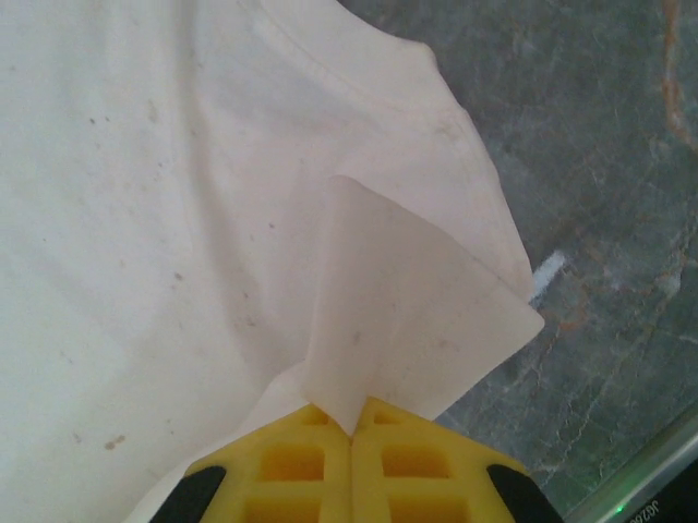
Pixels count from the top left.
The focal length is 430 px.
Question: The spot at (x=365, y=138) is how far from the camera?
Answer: The camera is separated from the spot at (x=365, y=138) by 207 millimeters.

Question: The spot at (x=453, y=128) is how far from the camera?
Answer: The camera is separated from the spot at (x=453, y=128) by 203 millimeters.

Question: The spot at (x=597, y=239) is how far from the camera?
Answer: The camera is separated from the spot at (x=597, y=239) by 210 millimeters.

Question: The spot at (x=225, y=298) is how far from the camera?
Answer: The camera is separated from the spot at (x=225, y=298) by 228 millimeters.

